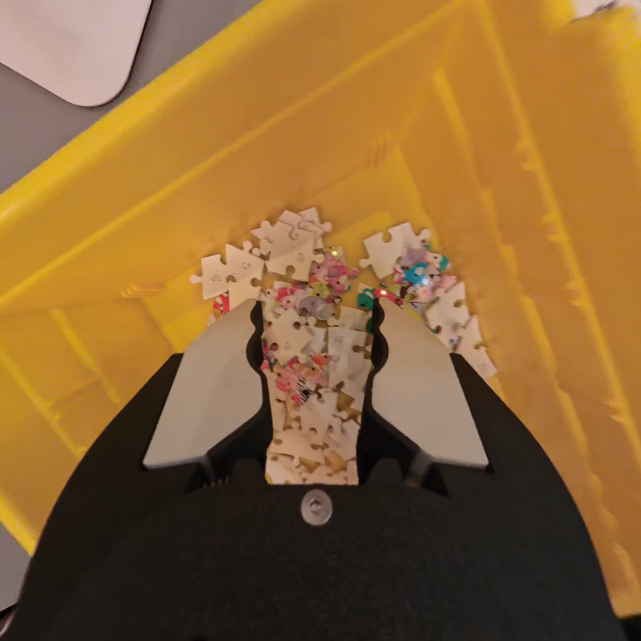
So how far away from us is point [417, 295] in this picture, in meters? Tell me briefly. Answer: From the lens, point [417, 295] is about 0.156 meters away.
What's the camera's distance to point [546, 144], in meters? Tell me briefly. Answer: The camera is separated from point [546, 144] by 0.074 meters.
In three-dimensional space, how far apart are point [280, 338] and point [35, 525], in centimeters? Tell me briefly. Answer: The distance from point [280, 338] to point [35, 525] is 12.3 centimeters.
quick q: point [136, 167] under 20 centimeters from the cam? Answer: yes
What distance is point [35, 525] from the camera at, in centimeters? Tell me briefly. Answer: Relative to the camera, point [35, 525] sits at a depth of 9.6 centimeters.
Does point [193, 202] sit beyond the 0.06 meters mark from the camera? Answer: yes
